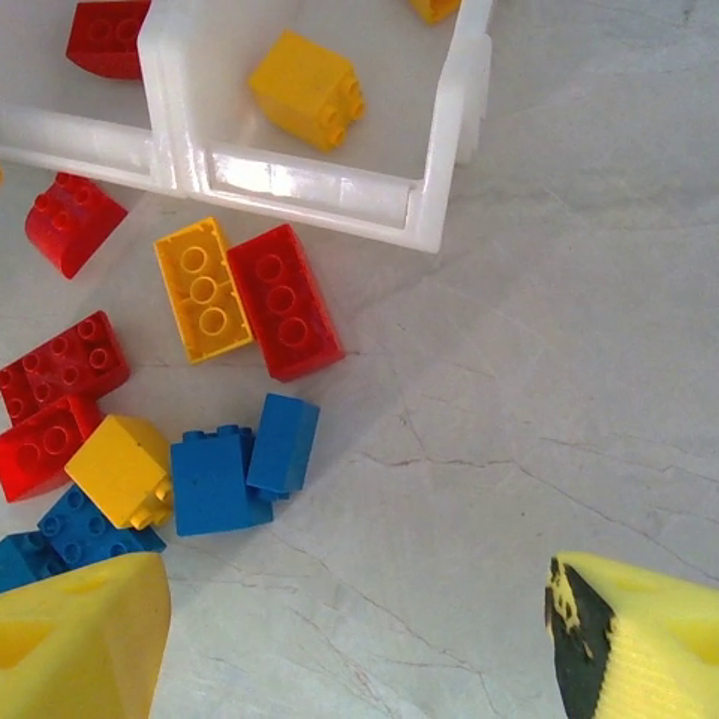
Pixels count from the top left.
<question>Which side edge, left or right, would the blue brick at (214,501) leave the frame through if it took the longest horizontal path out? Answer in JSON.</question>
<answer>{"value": "right"}</answer>
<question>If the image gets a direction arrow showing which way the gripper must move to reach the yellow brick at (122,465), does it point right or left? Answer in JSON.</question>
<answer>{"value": "left"}</answer>
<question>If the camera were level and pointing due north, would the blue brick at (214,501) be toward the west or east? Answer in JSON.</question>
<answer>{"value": "west"}</answer>
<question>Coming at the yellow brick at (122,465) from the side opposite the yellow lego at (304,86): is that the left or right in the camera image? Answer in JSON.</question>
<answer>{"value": "left"}</answer>
